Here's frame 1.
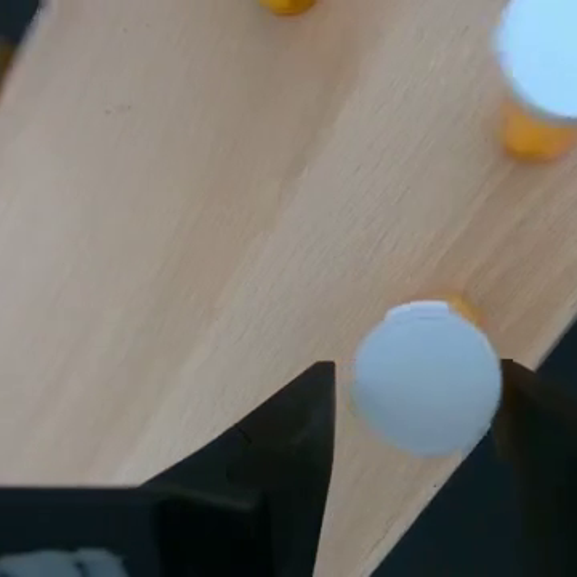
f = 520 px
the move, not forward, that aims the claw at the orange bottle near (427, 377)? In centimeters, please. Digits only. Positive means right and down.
0.1, -1.1

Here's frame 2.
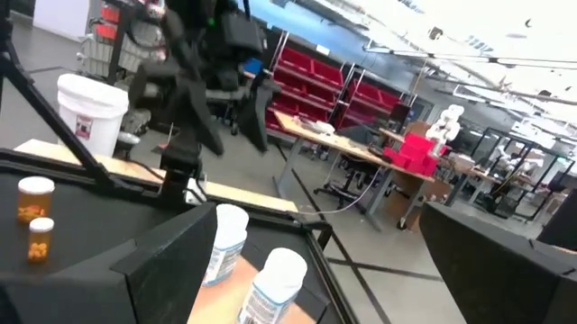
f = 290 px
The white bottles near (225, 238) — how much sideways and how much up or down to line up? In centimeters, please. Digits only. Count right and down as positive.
-7.9, 13.0

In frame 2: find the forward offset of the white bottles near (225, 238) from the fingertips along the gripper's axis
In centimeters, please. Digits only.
16.7

